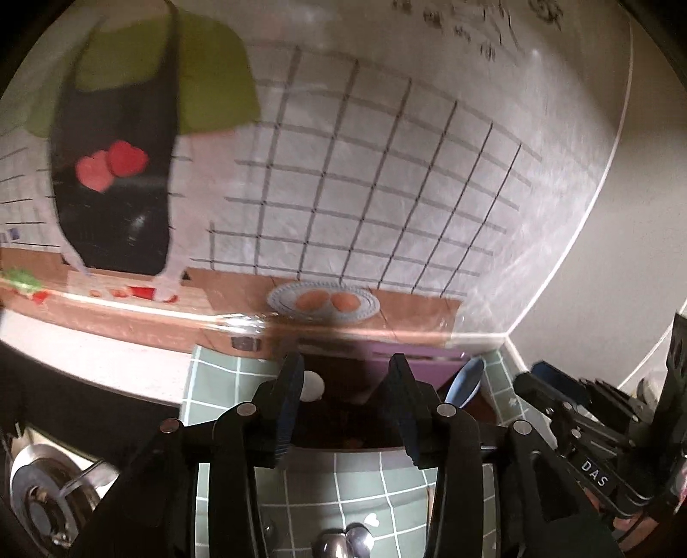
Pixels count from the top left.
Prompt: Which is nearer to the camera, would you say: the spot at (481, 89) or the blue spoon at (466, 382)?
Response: the spot at (481, 89)

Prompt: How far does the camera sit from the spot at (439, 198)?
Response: roughly 21.0 centimeters

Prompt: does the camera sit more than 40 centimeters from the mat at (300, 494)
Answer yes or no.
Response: no

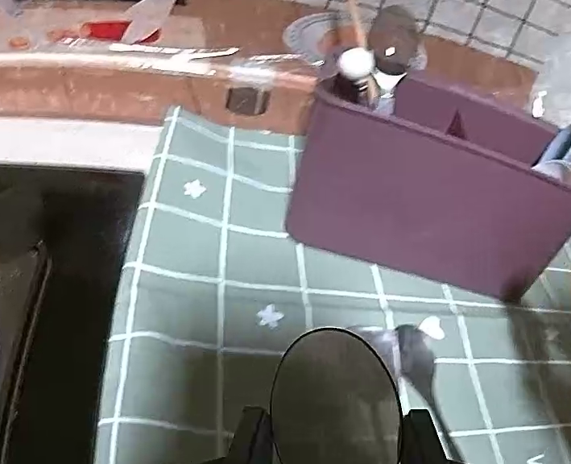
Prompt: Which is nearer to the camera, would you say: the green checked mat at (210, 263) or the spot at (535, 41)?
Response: the green checked mat at (210, 263)

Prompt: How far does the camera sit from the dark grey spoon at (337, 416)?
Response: roughly 11.7 centimeters

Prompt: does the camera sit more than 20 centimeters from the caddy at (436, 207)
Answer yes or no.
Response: yes

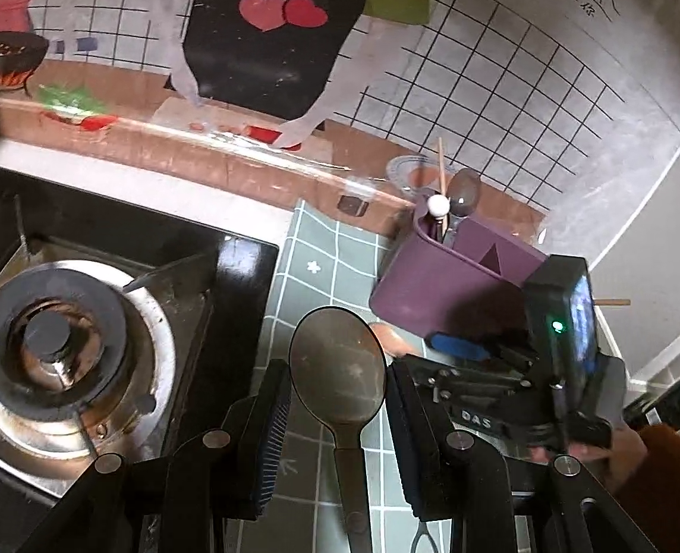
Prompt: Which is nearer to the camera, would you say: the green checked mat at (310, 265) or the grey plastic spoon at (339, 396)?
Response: the grey plastic spoon

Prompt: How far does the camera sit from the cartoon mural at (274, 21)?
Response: roughly 28.6 centimeters

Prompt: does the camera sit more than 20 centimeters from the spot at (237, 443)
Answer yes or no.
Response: no

